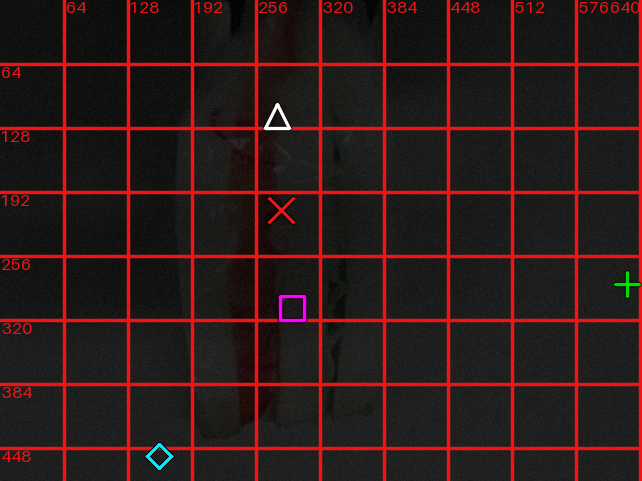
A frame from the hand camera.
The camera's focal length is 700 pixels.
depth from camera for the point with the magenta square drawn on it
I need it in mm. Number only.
156
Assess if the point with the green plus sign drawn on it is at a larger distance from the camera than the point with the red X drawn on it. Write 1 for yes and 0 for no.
1
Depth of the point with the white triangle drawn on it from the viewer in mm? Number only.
134
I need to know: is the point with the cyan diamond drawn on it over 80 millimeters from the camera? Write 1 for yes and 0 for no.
1
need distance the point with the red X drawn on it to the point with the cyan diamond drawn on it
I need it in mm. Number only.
90
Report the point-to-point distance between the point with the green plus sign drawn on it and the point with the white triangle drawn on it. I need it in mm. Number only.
131
